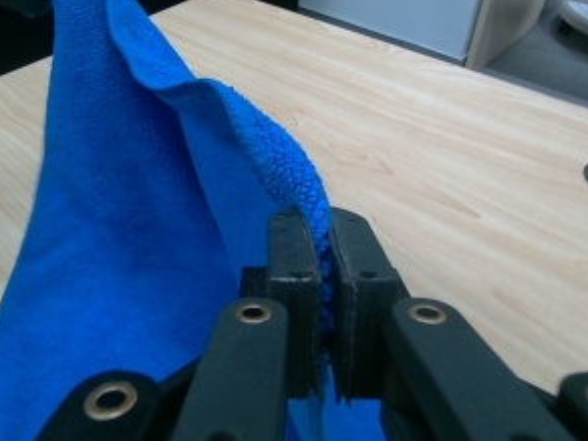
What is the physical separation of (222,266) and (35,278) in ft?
0.39

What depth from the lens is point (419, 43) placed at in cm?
155.6

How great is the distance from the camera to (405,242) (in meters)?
0.30

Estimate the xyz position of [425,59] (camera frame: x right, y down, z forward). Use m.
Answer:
(0.140, -0.172, 0.470)

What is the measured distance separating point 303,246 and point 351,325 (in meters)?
0.02

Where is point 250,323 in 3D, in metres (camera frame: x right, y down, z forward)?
(-0.007, 0.017, 0.071)

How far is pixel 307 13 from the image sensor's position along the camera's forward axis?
5.819 feet

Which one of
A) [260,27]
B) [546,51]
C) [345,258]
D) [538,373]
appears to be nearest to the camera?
[345,258]

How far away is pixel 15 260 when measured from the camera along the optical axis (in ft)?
0.96

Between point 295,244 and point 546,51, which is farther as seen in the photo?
point 546,51

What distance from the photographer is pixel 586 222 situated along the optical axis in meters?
0.31

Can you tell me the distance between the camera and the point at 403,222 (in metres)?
0.31

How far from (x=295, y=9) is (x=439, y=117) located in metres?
1.34

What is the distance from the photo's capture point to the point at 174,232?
273 millimetres

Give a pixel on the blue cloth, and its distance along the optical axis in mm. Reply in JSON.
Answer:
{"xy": [141, 236], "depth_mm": 275}

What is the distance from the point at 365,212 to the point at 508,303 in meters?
0.11

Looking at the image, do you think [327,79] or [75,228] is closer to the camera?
[75,228]

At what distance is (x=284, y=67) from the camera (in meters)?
0.47
